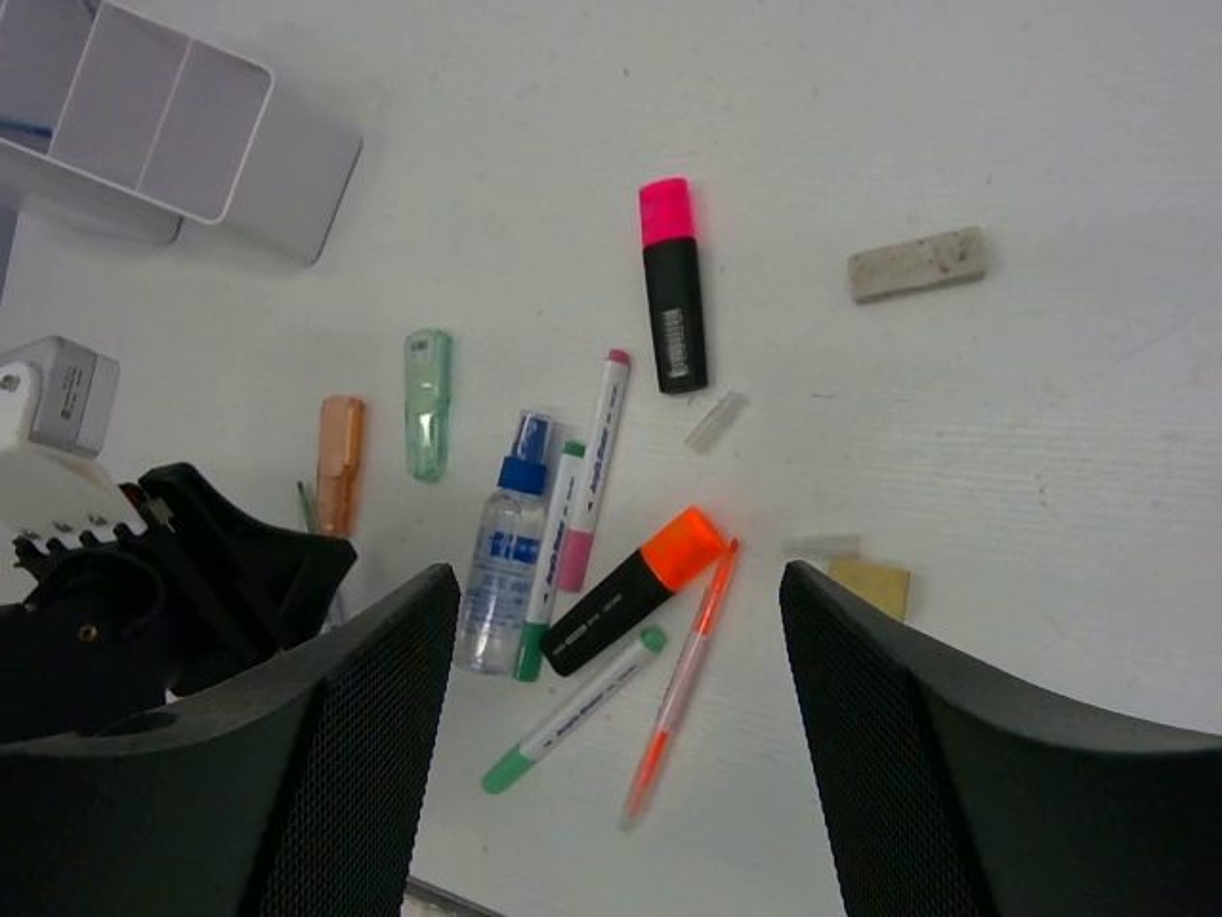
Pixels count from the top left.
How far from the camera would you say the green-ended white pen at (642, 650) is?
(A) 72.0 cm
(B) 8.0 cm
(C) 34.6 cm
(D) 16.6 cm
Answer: C
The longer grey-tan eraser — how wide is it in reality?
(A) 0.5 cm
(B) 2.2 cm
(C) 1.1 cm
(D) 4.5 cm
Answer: B
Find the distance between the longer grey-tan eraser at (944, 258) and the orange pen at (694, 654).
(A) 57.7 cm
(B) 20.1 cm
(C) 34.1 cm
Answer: B
